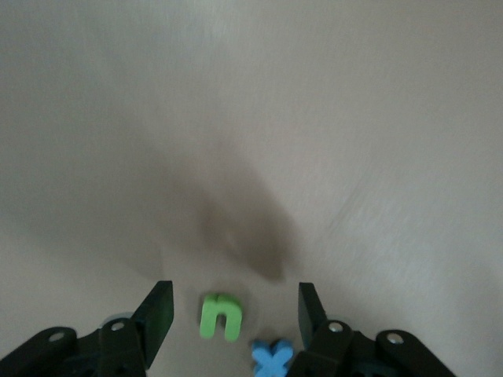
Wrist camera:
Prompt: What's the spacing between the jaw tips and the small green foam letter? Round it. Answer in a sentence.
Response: The fingertips are 1 cm from the small green foam letter.

